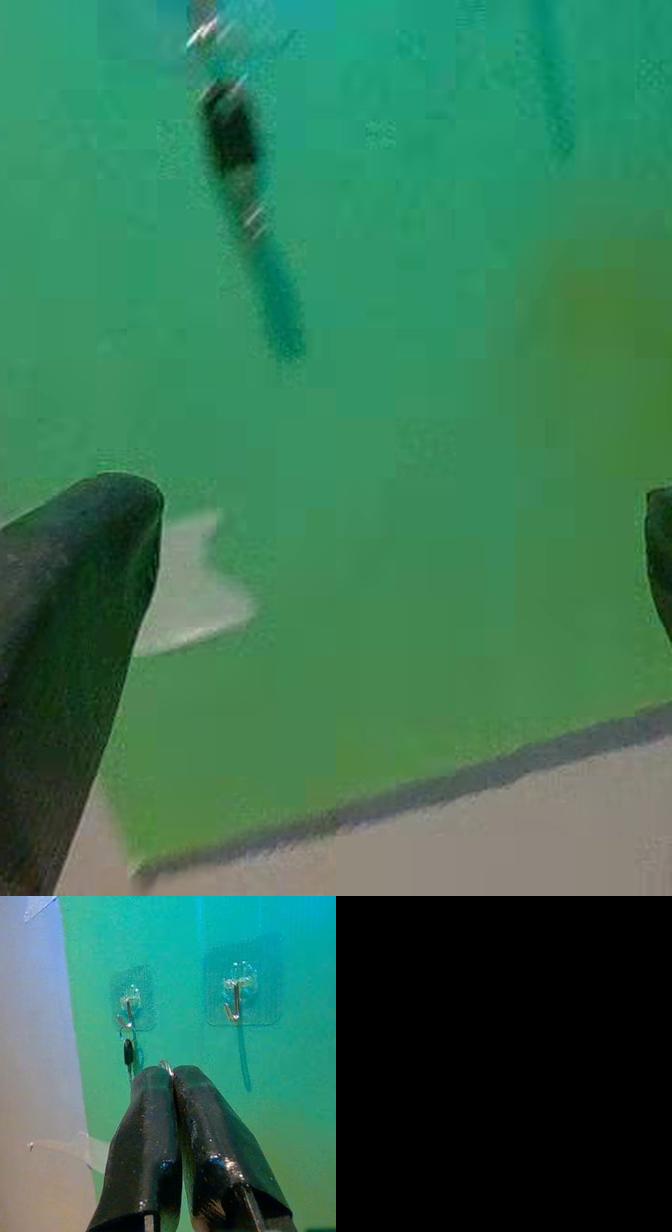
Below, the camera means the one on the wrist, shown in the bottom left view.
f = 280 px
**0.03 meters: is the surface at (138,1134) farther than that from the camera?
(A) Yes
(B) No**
(A) Yes

